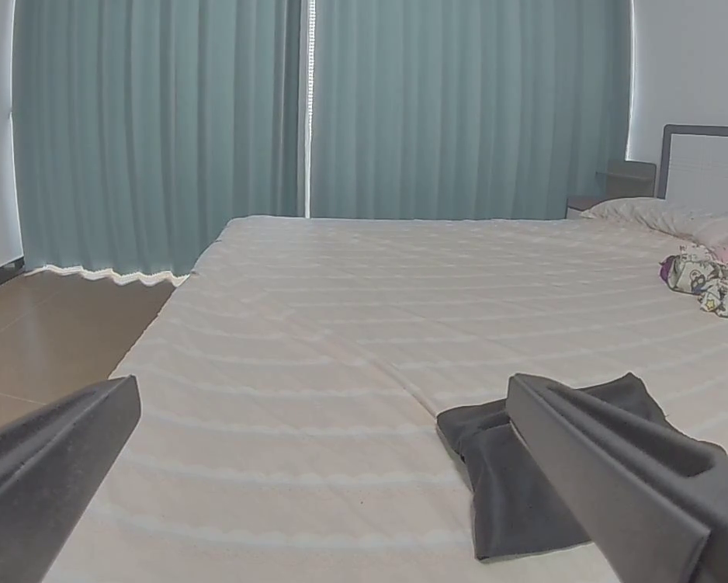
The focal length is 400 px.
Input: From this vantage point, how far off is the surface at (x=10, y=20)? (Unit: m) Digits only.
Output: 1.22
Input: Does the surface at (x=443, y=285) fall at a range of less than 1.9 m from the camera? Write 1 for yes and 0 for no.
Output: 1
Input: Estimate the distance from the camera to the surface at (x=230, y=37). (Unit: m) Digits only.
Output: 1.51
